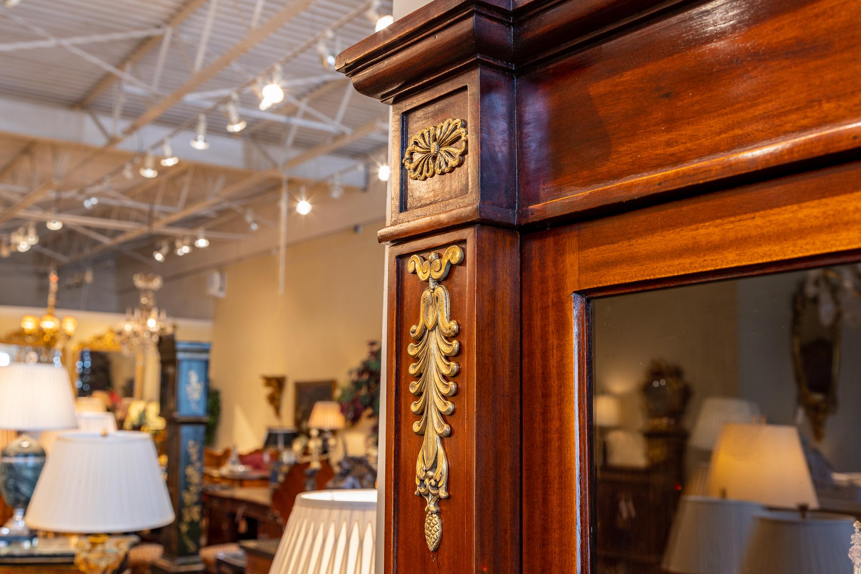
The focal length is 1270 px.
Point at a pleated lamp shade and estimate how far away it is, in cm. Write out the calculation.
Pixel: (100, 485)
Edge pixels: (33, 494), (160, 478)
Apparent size = √((160 - 33)² + (494 - 478)²) = 128 px
Physical size ≈ 40.0 cm
Depth = focal length × physical size / apparent size = 1270 × 40.0 / 128 = 396.9 cm
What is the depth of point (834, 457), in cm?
148.6
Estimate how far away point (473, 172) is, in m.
1.787
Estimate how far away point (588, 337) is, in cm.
173.7
